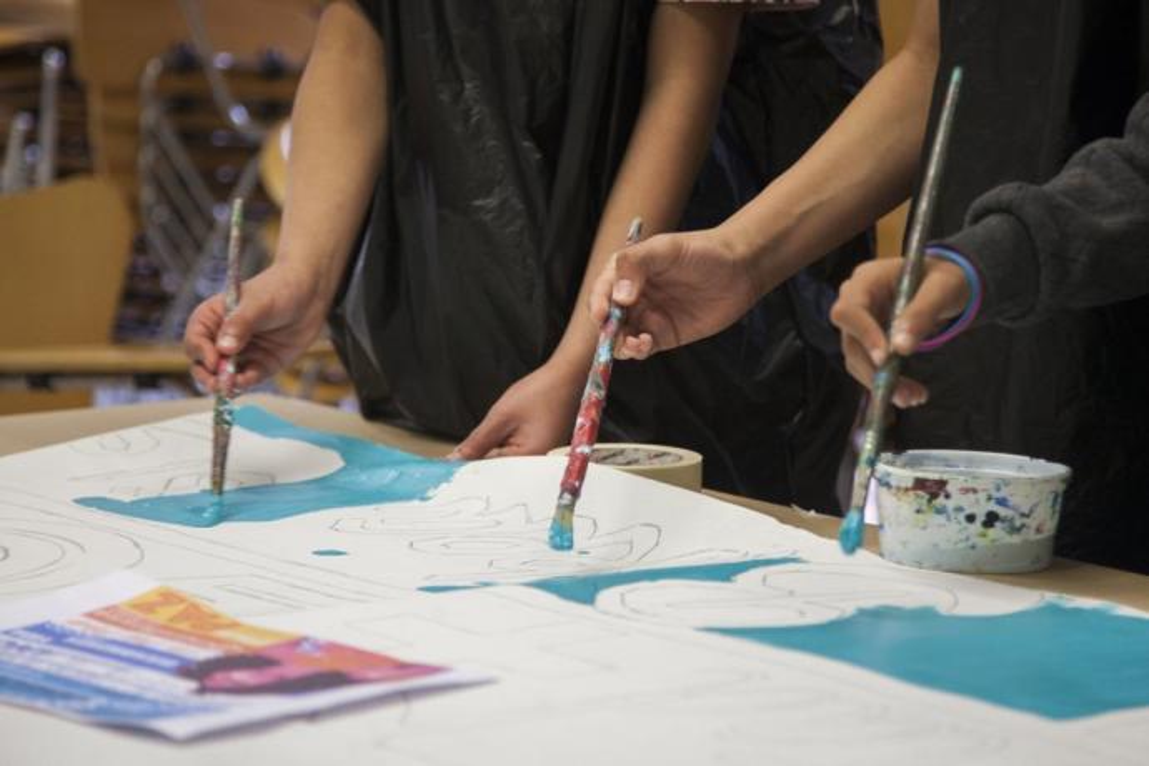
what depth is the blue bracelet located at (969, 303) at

The estimated depth of the blue bracelet located at (969, 303) from the camera is 143 centimetres.

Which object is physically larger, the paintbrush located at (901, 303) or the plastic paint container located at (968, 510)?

Of the plastic paint container located at (968, 510) and the paintbrush located at (901, 303), the object with the longer maximum extent is the paintbrush.

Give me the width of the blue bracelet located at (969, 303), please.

Width-wise, the blue bracelet located at (969, 303) comes in at 5 centimetres.

